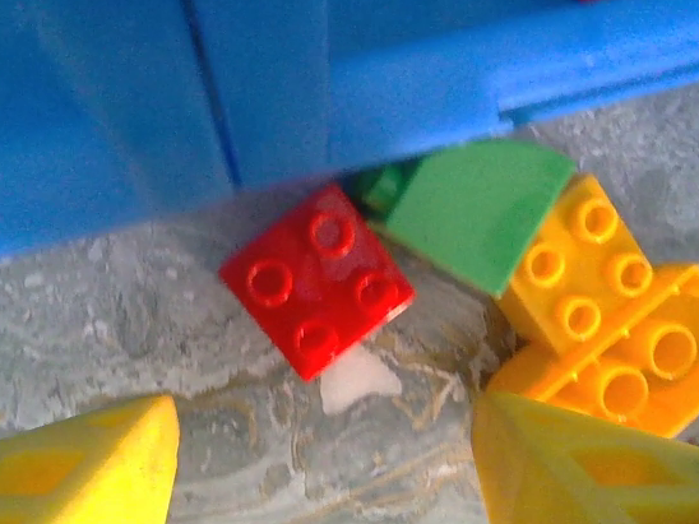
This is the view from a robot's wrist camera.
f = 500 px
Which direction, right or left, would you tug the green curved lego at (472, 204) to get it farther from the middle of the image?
right

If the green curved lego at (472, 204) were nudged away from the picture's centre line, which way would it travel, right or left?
right

